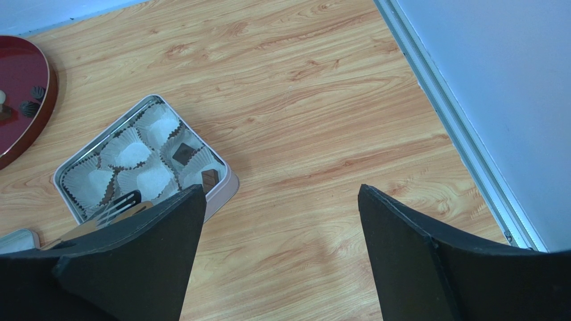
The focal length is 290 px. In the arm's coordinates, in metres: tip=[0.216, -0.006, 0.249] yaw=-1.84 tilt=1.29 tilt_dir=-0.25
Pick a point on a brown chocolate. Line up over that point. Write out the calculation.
Brown chocolate: pixel (207, 176)
Where the gripper would land: (302, 245)
Offset right in the image ≈ -0.128 m
Offset up in the image ≈ 0.093 m
Image right, in the arm's axes = (cos(yaw), sin(yaw)) = (cos(-1.84), sin(-1.84)) = (-0.266, -0.964)
Image up, in the arm's axes = (-sin(yaw), cos(yaw)) = (0.964, -0.266)
Move = offset right · image right + offset up · image up = -0.128 · (-0.266, -0.964) + 0.093 · (0.964, -0.266) = (0.124, 0.099) m
New position = tip + move = (0.216, -0.006) + (0.124, 0.099) = (0.340, 0.093) m
Length of the move = √(0.124² + 0.099²) = 0.159 m
Already lined up (within 0.02 m)? 0.159 ≥ 0.02, so no
